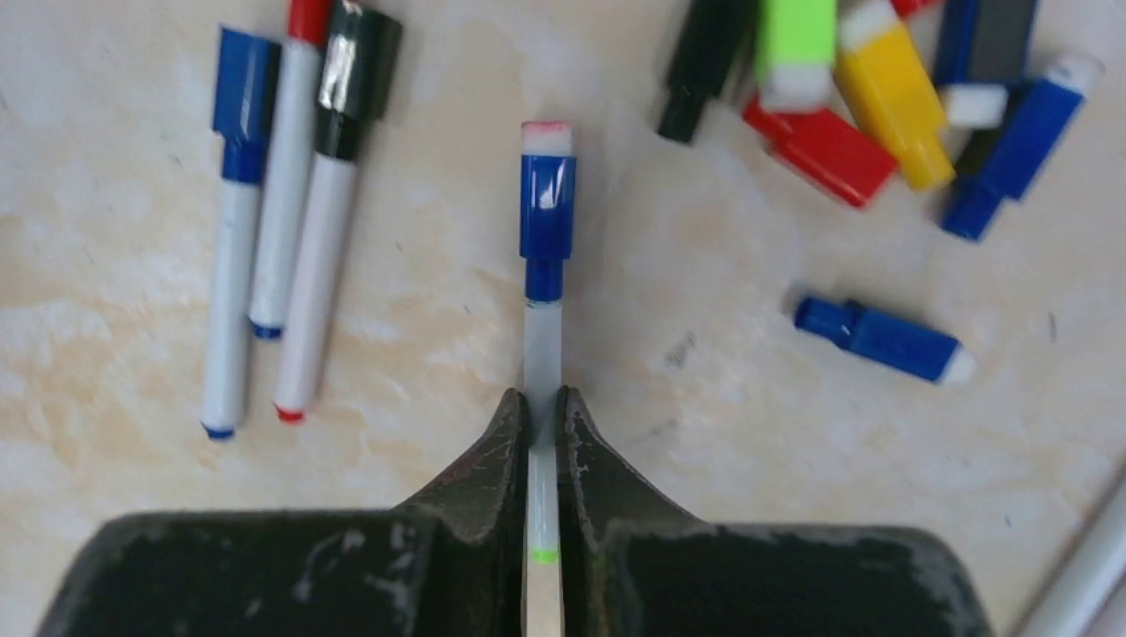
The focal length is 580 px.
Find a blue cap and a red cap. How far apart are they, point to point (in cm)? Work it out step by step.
Blue cap: pixel (247, 52), depth ≈ 12.4 cm
Red cap: pixel (307, 27), depth ≈ 12.3 cm
Offset across the image ≈ 1.4 cm
Depth offset = 12.4 - 12.3 = 0.1 cm
Straight-line distance = sqrt(offset across the image^2 + depth offset^2) = sqrt(1.4^2 + 0.1^2) = 1.4 cm
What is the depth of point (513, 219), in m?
0.142
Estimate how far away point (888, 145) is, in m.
0.122
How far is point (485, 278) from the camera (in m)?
0.146
